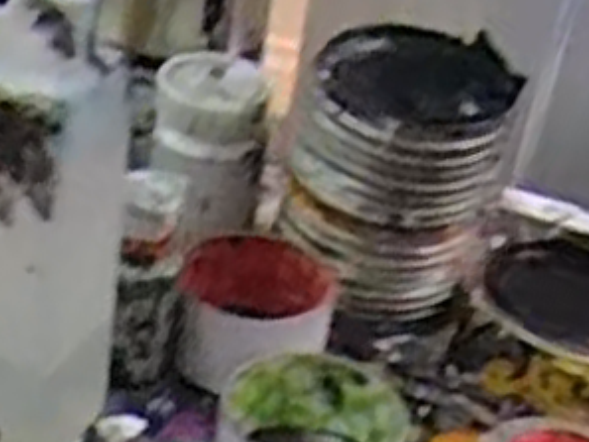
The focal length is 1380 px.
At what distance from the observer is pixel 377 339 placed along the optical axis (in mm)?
724

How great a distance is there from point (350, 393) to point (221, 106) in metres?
0.175

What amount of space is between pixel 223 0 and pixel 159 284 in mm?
185

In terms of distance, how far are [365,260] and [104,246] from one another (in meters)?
0.168

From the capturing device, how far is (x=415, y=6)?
77.0cm

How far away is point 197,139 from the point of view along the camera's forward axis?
2.422ft

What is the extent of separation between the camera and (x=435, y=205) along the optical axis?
2.285ft

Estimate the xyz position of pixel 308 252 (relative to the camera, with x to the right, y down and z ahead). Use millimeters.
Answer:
(7, 17, 726)

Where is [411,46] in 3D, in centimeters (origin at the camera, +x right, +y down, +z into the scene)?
(5.8, -8.7, 71.4)

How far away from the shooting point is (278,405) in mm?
664

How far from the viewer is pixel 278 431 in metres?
0.670

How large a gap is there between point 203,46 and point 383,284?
0.169 meters

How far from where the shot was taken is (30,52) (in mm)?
543

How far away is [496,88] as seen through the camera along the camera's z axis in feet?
2.280

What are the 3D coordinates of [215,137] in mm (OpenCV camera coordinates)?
(-43, -44, 736)

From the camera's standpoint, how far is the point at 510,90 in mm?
695

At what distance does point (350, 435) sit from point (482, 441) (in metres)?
0.070

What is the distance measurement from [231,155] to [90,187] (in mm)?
185
